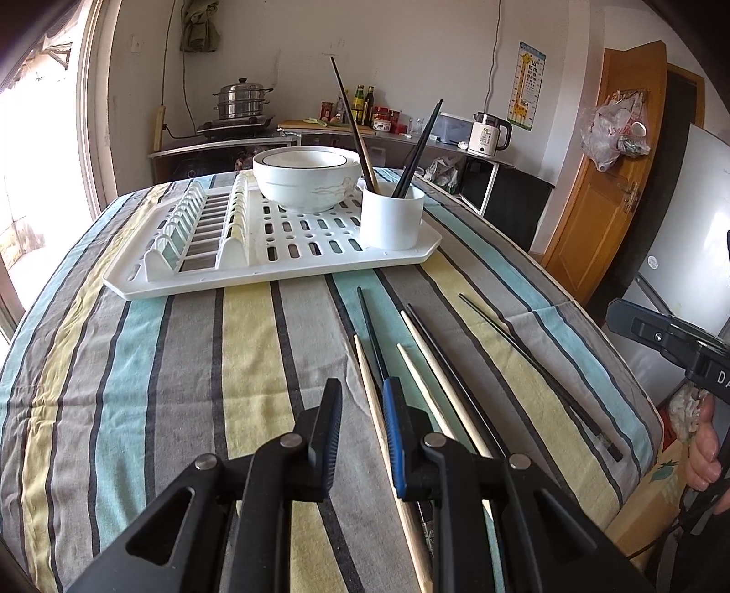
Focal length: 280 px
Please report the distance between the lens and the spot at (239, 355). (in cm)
Its depth is about 18.8 centimeters.

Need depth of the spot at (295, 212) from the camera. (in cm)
Estimated at 36.0 centimeters.

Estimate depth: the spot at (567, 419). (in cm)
Close to 17.4 centimeters.

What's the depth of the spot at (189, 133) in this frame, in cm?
That's 117.5 centimeters.

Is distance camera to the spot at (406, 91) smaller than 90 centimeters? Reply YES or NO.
NO.

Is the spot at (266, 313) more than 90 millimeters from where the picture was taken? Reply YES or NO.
YES.

